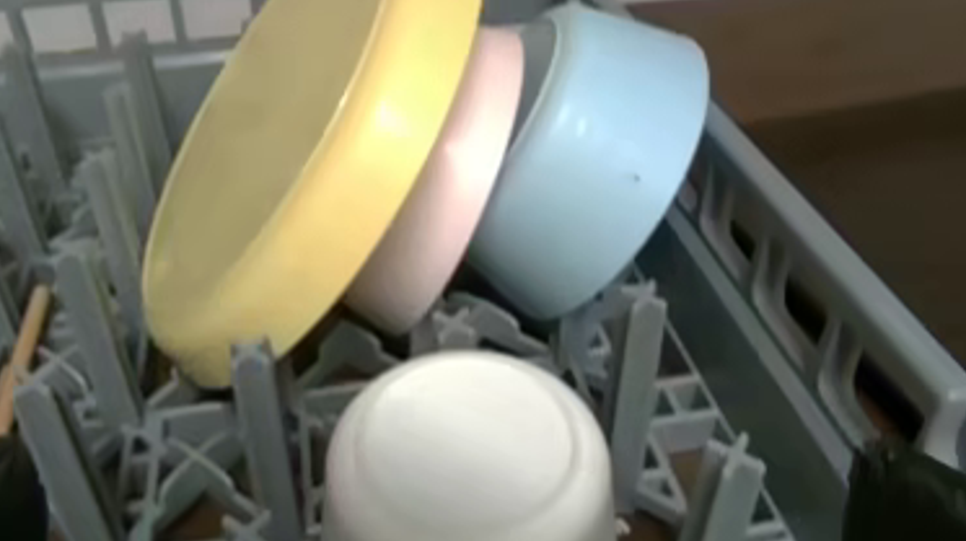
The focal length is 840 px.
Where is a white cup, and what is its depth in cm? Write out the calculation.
Position in the image: (470, 526)
Edges: (327, 503), (609, 503)
Size in the image = 609 - 327 = 282 px
Actual size ≈ 5.4 cm
Distance = focal length * actual size / size in the image = 840 * 5.4 / 282 = 16.1 cm
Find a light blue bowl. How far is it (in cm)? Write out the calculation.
Position in the image: (615, 99)
Edges: (556, 313), (627, 19)
Size in the image = sqrt((627 - 556)^2 + (313 - 19)^2) = 302 px
Actual size ≈ 10.3 cm
Distance = focal length * actual size / size in the image = 840 * 10.3 / 302 = 28.6 cm
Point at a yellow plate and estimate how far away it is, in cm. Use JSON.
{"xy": [327, 107], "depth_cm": 22.8}
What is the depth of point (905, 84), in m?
0.514
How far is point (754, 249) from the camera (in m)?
0.266
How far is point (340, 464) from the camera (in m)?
0.164
